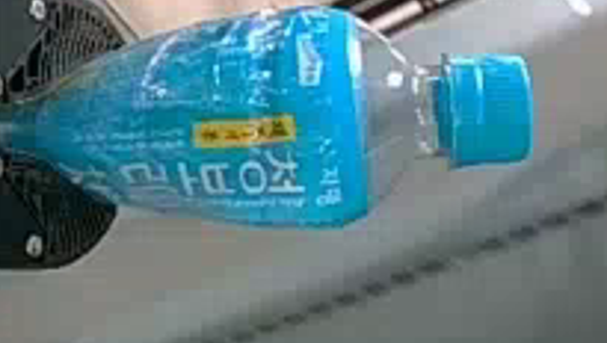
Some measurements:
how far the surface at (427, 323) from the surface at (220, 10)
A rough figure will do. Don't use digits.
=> One hundred twenty-seven centimetres.
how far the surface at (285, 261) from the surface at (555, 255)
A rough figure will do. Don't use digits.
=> Twelve centimetres.
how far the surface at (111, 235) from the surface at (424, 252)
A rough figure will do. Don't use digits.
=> Thirteen centimetres.
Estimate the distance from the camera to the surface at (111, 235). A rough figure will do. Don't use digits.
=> Twenty-seven centimetres.
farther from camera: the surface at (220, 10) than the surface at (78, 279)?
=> Yes.
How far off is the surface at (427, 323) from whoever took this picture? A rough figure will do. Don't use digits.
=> Thirty-two centimetres.
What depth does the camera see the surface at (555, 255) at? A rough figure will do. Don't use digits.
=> Twenty-nine centimetres.
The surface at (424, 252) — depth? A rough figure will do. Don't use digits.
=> Twenty-eight centimetres.
